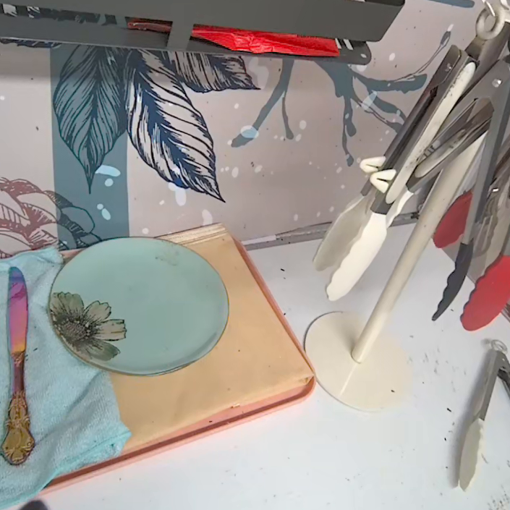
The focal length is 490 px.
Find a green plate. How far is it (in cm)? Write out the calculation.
Location: (142, 304)
Edge pixels: (48, 306), (228, 306)
Size in the image = 228 - 48 = 180 px
Actual size ≈ 19.7 cm
Distance = focal length * actual size / size in the image = 490 * 19.7 / 180 = 53.6 cm
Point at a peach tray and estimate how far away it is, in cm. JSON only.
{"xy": [219, 391], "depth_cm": 52.2}
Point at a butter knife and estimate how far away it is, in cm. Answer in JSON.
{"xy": [18, 362], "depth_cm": 48.2}
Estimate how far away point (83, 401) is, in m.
0.458
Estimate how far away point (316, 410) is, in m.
0.551
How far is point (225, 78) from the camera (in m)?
0.608
